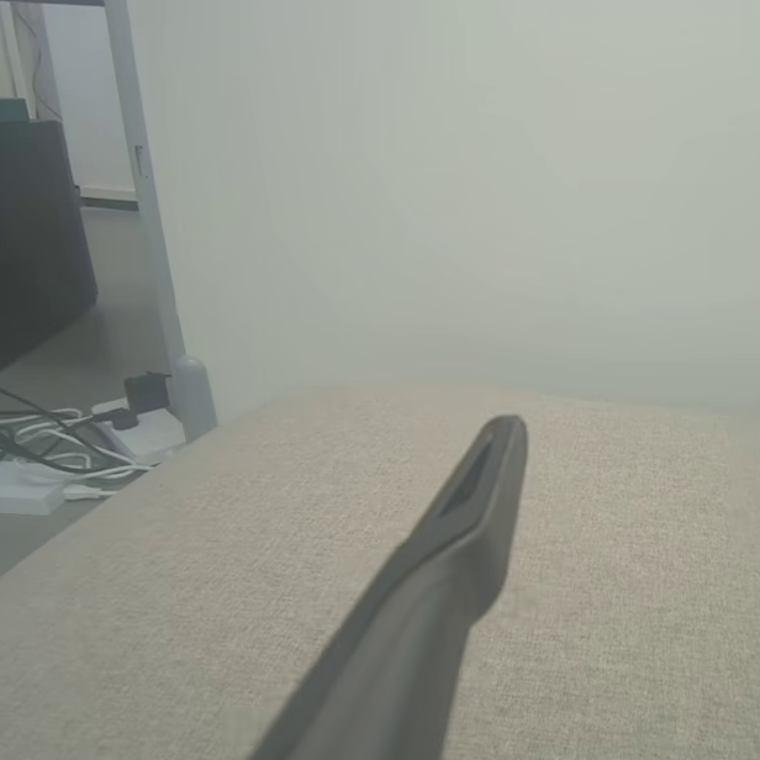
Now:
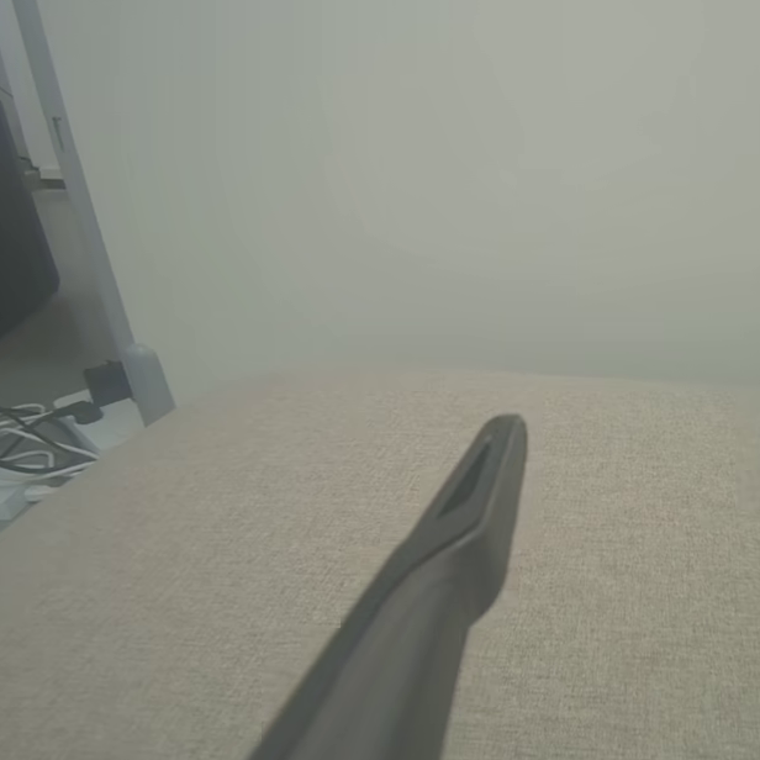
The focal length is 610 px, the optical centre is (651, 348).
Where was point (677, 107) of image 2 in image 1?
[701, 163]
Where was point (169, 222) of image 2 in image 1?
[232, 245]
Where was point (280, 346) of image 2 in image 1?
[323, 363]
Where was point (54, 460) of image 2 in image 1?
[91, 462]
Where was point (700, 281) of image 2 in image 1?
[714, 320]
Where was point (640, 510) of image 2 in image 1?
[664, 513]
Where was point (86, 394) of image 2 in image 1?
[124, 402]
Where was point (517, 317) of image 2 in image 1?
[544, 346]
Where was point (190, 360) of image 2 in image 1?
[237, 373]
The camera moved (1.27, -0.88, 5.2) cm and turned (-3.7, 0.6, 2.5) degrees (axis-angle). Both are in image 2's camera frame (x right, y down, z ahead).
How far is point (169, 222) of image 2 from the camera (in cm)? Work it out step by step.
Same point in image 1: (232, 245)
Lens distortion: too large to triangulate
Estimated depth ~ 62.6 cm
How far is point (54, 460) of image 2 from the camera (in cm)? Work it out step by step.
Same point in image 1: (91, 462)
Lens distortion: too large to triangulate
Estimated depth ~ 88.7 cm
